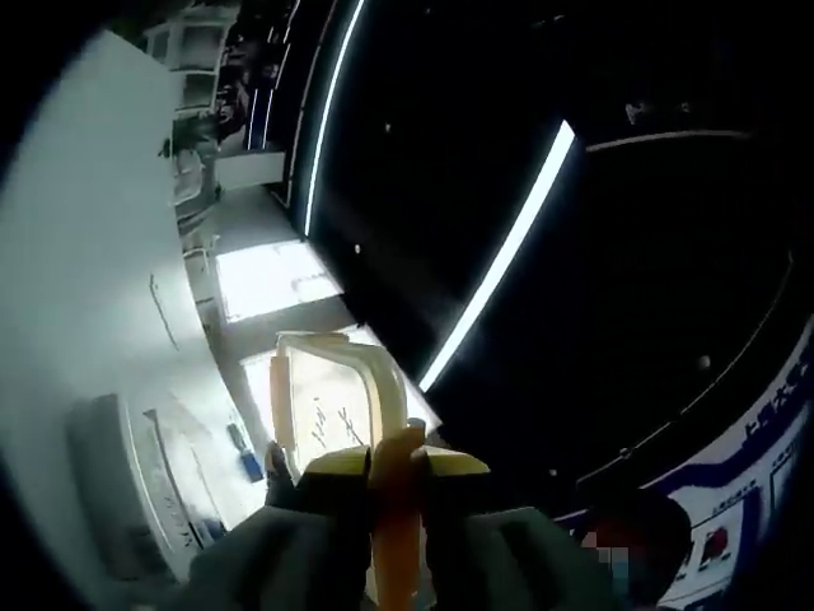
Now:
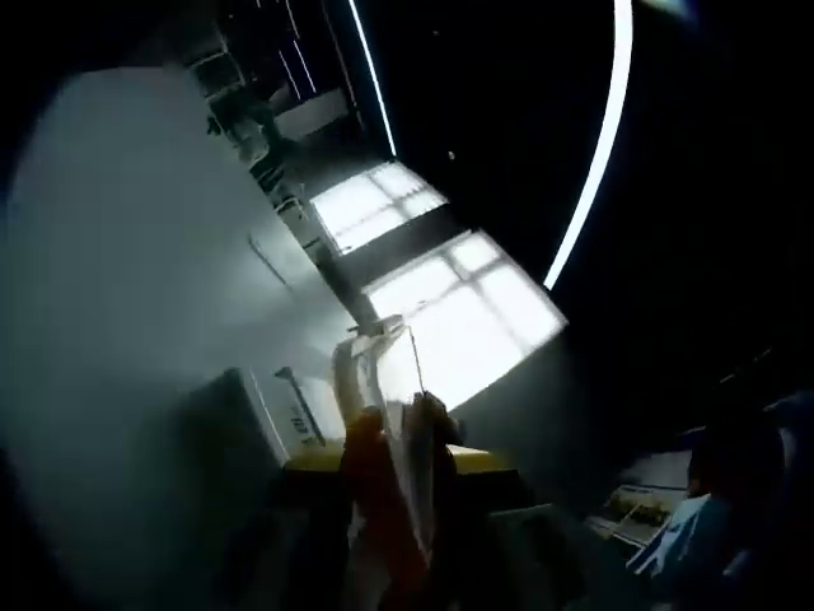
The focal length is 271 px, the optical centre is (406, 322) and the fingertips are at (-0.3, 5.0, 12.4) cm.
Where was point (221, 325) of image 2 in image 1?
[107, 350]
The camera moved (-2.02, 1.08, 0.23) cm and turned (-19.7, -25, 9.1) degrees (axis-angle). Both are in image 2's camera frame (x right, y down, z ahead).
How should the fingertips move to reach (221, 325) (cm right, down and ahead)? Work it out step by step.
Match in image 1: (107, 350)
Lens distortion: too large to triangulate
Estimated depth ≈ 26.7 cm
Right of the camera ≈ -21.8 cm
Down from the camera ≈ 0.3 cm
From the fingertips = (right, down, depth) - fingertips = (-21.8, 0.3, 26.7) - (-0.3, 5.0, 12.4) = (-21.5, -4.7, 14.3) cm
Between the fingers? no
